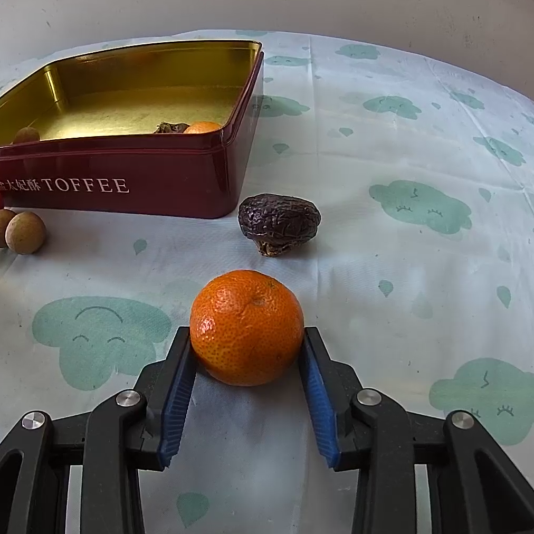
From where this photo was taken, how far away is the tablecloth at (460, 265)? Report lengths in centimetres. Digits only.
15.0
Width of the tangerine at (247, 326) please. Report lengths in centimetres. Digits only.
3.9
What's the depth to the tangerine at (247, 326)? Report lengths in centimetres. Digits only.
10.0
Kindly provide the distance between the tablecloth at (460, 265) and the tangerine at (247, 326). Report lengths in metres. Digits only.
0.128
